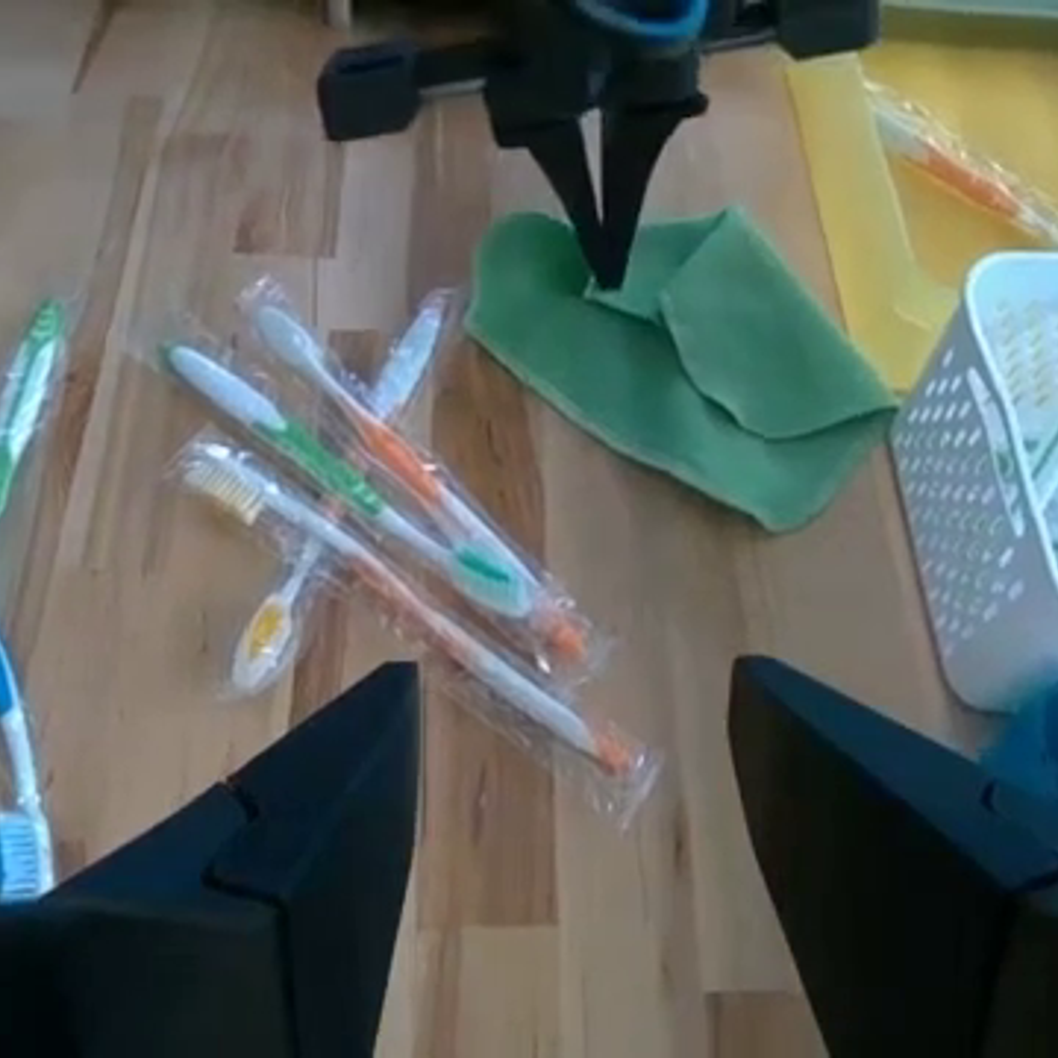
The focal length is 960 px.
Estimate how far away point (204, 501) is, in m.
0.35
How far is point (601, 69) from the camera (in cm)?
28.9
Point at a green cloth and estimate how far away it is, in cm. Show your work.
Position in the image: (700, 368)
Endpoints: (524, 215), (853, 467)
Apparent size = sqrt((853 - 524)^2 + (467 - 215)^2) = 414 px
Physical size: about 17.9 cm
Depth = focal length * physical size / apparent size = 960 * 17.9 / 414 = 41.5 cm
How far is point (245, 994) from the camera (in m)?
0.05
